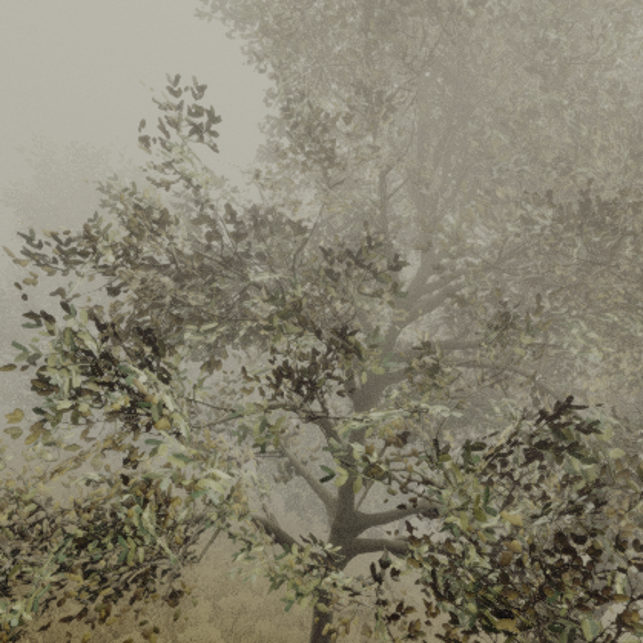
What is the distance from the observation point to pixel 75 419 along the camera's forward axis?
215 inches

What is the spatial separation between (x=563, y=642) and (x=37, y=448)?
21.3 ft

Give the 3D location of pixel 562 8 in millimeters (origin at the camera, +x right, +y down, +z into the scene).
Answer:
(3320, -4307, 6262)

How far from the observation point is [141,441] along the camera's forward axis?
2977cm

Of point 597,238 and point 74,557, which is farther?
point 597,238

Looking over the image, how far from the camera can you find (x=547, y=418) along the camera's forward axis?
13.4 ft

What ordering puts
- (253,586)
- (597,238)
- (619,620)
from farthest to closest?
1. (253,586)
2. (597,238)
3. (619,620)

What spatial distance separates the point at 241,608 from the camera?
10841mm

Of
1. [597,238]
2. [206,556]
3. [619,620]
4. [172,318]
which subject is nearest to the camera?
[619,620]

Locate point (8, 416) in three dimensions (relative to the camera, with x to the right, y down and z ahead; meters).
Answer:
(-2.63, 0.80, 4.62)

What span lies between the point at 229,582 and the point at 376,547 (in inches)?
234

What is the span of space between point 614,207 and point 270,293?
4.56 meters

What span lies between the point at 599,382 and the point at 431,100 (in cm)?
655

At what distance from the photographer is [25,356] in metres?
4.66

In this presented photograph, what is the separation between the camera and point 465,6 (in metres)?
6.07

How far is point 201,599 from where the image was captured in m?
11.2

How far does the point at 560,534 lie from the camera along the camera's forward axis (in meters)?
3.78

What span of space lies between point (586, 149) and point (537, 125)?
1.57 metres

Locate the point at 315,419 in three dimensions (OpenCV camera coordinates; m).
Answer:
(-0.03, 1.08, 5.54)

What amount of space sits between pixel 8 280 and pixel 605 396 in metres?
34.3

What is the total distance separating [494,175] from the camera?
796cm

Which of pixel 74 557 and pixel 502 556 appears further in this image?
pixel 74 557

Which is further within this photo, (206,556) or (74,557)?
(206,556)
